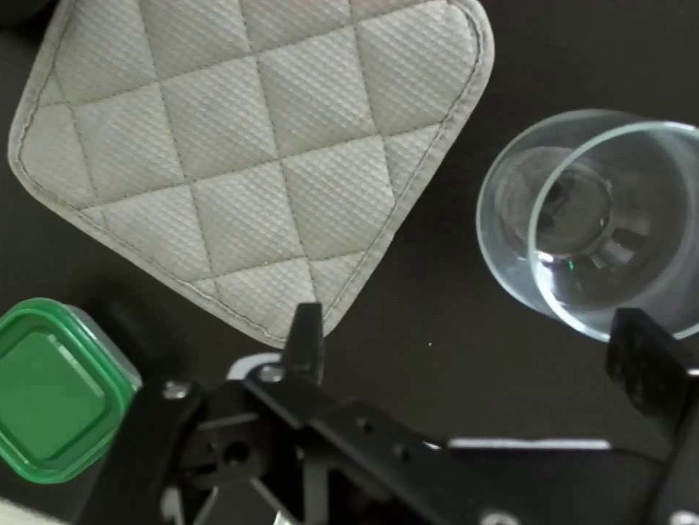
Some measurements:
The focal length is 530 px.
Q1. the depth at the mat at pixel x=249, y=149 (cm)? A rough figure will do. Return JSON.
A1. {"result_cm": 28}

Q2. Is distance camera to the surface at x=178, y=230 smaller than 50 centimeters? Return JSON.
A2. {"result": true}

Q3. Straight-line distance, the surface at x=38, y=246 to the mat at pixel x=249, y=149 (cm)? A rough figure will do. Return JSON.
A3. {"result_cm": 14}

